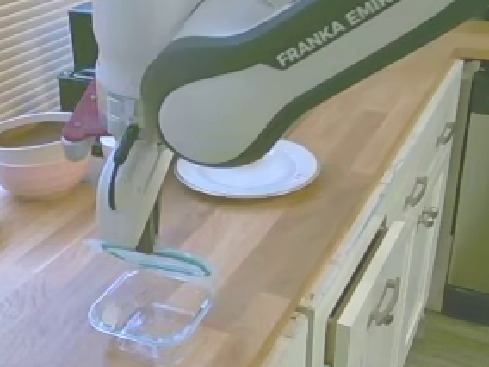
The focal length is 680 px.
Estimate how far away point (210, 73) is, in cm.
43.1
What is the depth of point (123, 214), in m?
0.58
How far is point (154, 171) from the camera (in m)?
0.63
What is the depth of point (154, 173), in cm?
62.8
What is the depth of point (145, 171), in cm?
58.9
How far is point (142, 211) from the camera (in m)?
0.61
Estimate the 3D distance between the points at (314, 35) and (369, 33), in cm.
3.1
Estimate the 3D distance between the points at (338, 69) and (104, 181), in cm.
23.0
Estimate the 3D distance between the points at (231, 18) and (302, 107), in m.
0.09
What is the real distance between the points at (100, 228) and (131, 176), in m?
0.06
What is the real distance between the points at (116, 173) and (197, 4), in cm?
14.9
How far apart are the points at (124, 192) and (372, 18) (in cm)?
25.4
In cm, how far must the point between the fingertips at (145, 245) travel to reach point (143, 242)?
1.9
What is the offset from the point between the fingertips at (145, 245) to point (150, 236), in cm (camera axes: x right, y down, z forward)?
0.6, -1.2, -3.0
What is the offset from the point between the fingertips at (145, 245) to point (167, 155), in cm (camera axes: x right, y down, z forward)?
2.3, -9.5, -6.9
